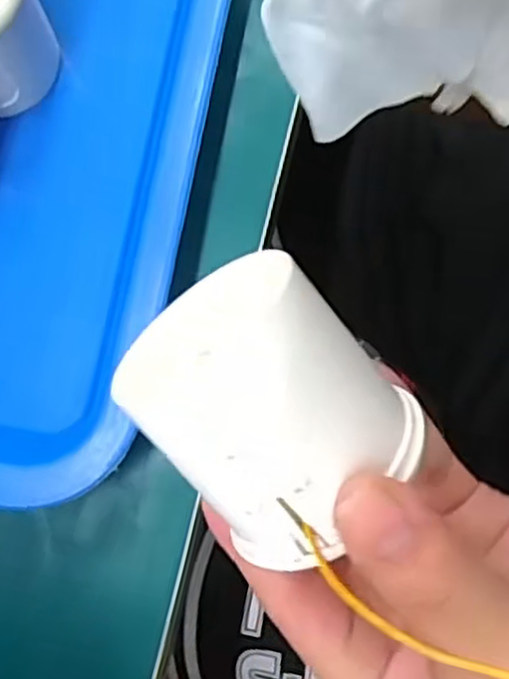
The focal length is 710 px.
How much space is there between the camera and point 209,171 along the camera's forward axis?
0.29 metres

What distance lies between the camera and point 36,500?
0.760 feet

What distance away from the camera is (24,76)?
262 millimetres

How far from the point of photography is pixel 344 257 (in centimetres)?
55.5

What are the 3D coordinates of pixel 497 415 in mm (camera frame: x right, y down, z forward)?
(139, 42, 404)

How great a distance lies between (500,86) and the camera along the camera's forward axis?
0.623 feet

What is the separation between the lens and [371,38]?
183 millimetres

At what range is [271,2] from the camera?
0.571ft

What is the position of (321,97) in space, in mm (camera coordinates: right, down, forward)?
(20, -72, 207)

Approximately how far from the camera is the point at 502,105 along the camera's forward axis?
0.637ft

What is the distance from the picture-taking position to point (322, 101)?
208 millimetres

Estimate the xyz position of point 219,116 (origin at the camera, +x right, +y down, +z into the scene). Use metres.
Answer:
(-0.014, -0.092, 0.287)
